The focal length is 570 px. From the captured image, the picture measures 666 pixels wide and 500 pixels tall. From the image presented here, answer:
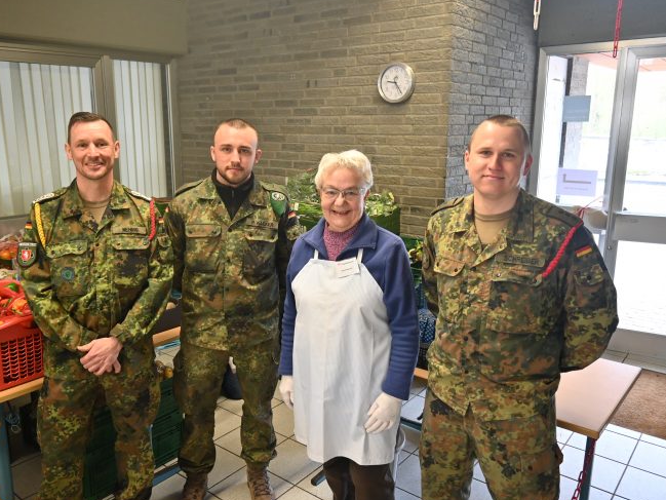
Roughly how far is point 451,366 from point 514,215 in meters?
0.56

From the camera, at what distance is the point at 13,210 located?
440 cm

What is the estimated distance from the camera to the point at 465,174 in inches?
176

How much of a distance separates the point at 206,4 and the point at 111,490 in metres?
4.15

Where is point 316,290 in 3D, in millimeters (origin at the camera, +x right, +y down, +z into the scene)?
(-61, 147, 2100)

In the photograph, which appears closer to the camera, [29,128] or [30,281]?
[30,281]

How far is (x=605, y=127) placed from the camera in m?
4.76

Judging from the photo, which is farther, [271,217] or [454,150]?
[454,150]

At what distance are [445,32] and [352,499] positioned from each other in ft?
10.1

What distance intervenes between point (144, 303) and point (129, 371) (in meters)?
0.29

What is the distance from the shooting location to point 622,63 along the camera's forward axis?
15.0 ft

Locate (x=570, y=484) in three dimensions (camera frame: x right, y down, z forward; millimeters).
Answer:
(1249, 1236, 3104)

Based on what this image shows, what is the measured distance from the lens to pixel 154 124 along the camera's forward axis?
5.47m

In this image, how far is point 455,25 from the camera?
399 centimetres

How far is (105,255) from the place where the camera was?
2261mm

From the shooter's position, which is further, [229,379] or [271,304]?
[229,379]

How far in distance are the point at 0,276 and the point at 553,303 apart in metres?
3.14

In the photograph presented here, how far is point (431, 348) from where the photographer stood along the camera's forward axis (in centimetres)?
213

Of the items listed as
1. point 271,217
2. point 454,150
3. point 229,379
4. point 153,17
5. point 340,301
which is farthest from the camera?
point 153,17

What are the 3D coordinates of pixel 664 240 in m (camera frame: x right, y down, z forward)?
(2.59, -0.07, 4.64)

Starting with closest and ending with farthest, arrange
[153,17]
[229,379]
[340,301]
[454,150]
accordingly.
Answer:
[340,301], [229,379], [454,150], [153,17]

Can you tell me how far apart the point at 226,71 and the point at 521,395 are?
4213 mm

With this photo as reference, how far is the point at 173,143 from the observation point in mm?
5612
